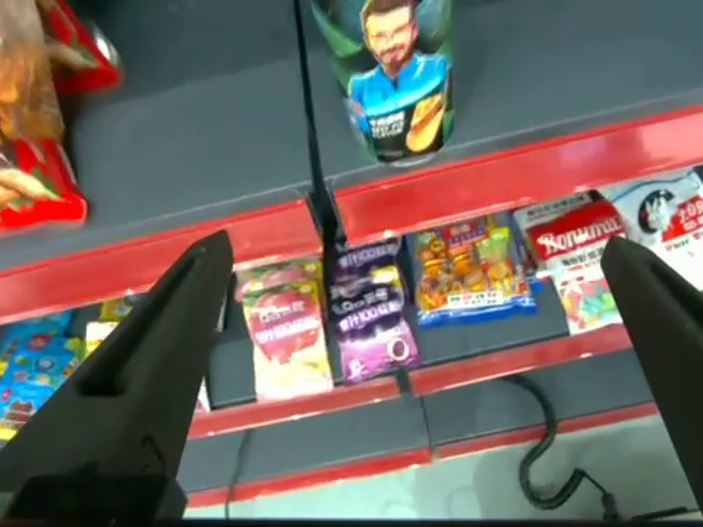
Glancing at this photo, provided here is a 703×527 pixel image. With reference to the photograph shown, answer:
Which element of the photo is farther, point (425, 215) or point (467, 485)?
point (467, 485)

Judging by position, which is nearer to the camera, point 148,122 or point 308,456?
point 148,122

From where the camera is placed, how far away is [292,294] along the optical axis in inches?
27.64

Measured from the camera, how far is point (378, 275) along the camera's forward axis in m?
0.710

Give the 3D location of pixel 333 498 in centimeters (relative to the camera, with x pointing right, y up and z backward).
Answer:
(-3.7, -50.5, -103.3)

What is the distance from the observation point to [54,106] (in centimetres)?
37.1

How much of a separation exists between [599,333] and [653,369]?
23.39 inches

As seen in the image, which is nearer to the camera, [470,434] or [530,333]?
[530,333]

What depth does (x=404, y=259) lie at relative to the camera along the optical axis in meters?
0.710

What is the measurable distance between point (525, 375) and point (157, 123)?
0.867m

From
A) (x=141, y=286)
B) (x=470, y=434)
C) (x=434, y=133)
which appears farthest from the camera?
(x=470, y=434)

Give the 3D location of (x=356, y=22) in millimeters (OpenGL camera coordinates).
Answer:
(3, 110, -224)

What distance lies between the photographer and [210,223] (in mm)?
317

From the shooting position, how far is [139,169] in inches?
14.05

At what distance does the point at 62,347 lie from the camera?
0.780 metres

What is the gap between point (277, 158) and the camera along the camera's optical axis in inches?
12.99

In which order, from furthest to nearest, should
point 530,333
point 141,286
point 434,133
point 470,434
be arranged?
1. point 470,434
2. point 530,333
3. point 141,286
4. point 434,133

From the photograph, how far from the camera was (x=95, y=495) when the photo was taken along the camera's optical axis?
0.216 feet

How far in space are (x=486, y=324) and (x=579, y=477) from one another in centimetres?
55.7

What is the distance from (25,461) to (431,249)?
64.2cm

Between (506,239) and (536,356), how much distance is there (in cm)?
16.8

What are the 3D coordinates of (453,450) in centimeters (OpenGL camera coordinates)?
(20.9, -38.3, -96.9)

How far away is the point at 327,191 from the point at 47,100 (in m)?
0.221
